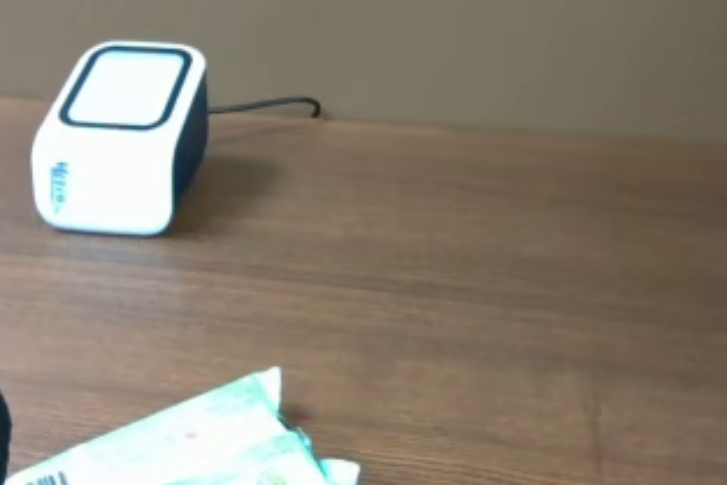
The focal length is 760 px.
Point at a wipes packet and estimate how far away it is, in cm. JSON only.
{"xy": [205, 476], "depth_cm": 26.6}
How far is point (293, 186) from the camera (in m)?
0.526
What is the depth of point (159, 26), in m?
0.627
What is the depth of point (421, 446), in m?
0.323
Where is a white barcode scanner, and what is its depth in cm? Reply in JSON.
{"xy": [124, 133], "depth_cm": 45.5}
